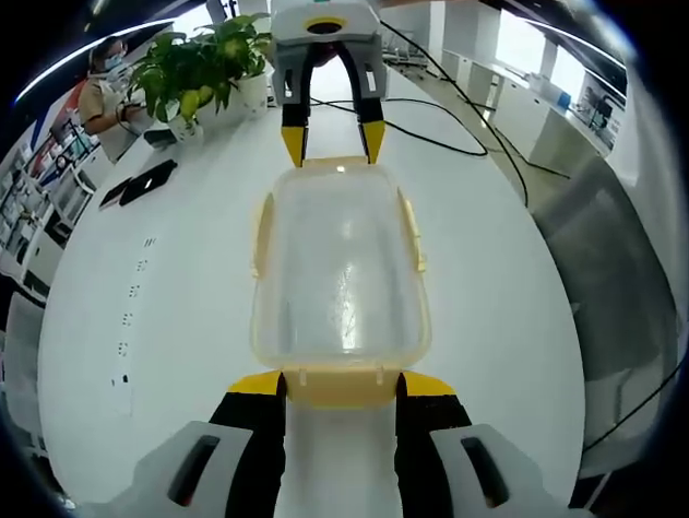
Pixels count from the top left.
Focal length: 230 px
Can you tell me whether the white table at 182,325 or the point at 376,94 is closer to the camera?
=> The point at 376,94.
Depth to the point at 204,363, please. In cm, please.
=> 18.0 cm.
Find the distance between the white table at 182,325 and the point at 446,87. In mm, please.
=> 4513 mm.
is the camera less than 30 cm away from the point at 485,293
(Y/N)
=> Y.
